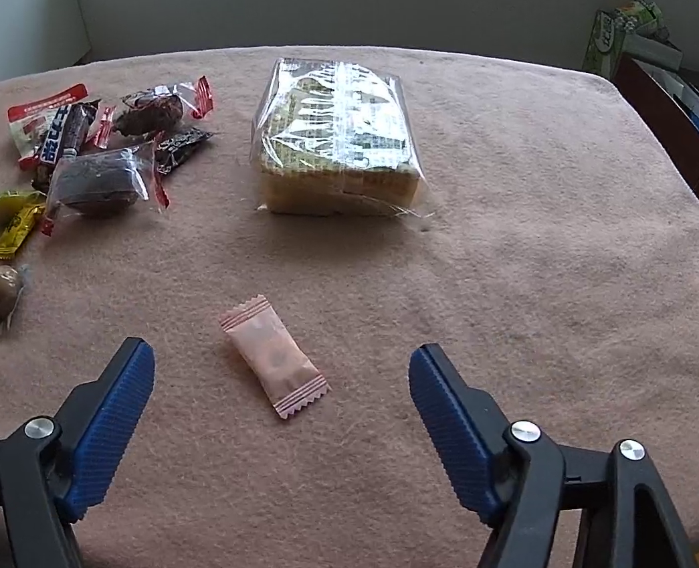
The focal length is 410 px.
Is it the case that the pink sachet seen at 273,357 is closer to the camera than the point at 608,147? -> Yes
Tell me how far into the scene the point at 31,1 sits, measured from the camera. (Unit: metres) Roughly is fine. Number only. -> 0.43
Figure out the depth difference between the point at 336,394 and the closer point at 261,514
(Unit: metres) Roughly is fine. Number only. -> 0.03
What is the distance between the camera and the point at 19,286? (Unit: metres) Roughly is fine. Number only. -> 0.15
What's the distance from my viewpoint to the point at 453,422? (Unit: metres) Roughly is fine. Number only. -> 0.09
